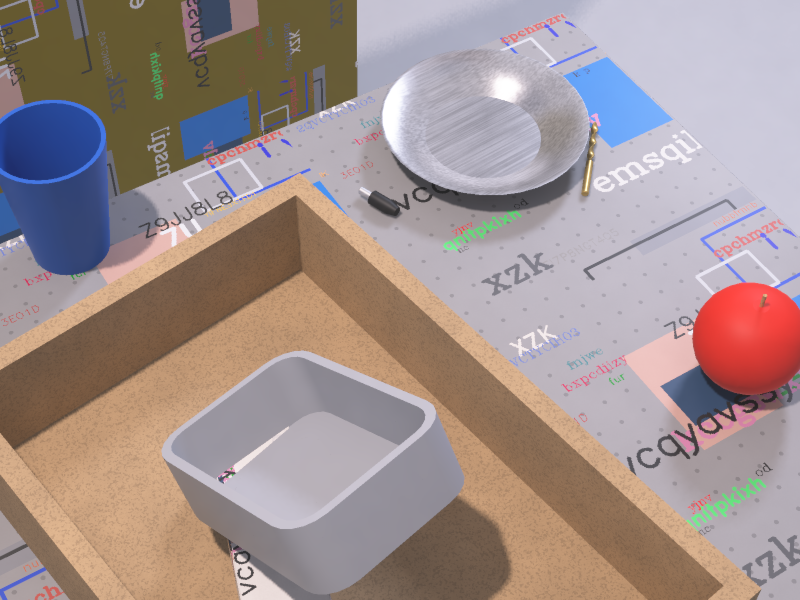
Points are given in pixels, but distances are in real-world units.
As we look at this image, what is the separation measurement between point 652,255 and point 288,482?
32.5 centimetres

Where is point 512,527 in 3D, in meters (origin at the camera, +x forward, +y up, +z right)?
(0.823, -0.132, 0.065)

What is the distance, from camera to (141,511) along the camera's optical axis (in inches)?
32.47

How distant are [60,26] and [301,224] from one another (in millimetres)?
499

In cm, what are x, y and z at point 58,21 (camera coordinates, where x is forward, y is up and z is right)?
(128.3, 25.2, -30.9)

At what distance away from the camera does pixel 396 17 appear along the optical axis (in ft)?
7.235

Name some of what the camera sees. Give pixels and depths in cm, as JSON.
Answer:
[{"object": "plate", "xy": [484, 121], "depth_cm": 103.3}]

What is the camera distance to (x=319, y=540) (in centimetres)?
66.9

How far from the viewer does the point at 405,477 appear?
69.0 cm

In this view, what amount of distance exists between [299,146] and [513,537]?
1.137ft

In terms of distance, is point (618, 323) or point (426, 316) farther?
point (618, 323)

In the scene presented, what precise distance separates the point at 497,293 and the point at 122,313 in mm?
248

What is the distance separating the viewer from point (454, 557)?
810 millimetres

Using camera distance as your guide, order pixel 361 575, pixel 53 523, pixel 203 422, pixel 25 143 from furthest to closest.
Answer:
pixel 25 143 → pixel 203 422 → pixel 53 523 → pixel 361 575

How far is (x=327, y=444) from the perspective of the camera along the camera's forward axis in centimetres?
79.0

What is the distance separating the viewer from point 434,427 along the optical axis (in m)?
0.698

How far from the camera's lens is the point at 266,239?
0.895 meters
